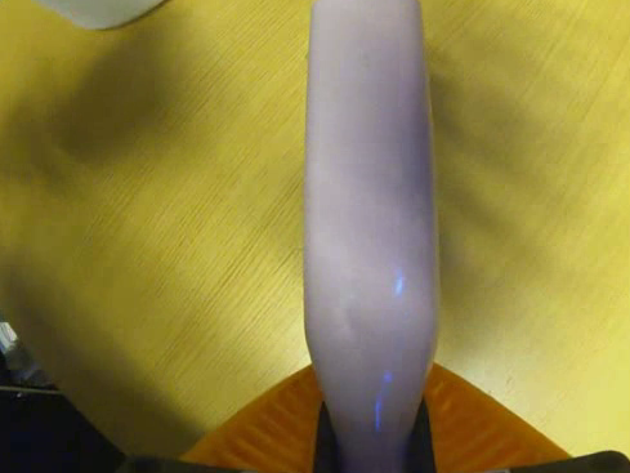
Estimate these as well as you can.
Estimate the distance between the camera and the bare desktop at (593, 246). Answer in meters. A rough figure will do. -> 0.17 metres
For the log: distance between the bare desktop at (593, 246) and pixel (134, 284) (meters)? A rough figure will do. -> 0.26 metres
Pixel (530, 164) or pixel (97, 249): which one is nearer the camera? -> Pixel (530, 164)
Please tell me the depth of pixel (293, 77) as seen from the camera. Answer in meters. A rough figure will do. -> 0.20 metres
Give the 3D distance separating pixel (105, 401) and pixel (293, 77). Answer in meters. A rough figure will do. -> 0.28 metres
